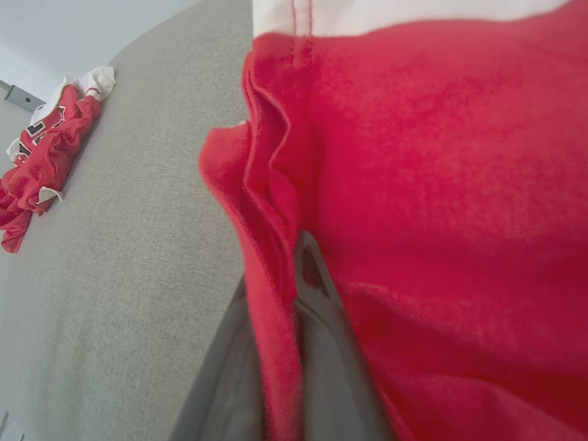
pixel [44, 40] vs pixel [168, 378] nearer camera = pixel [168, 378]
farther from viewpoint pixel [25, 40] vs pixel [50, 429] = pixel [25, 40]
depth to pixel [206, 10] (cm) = 34.3
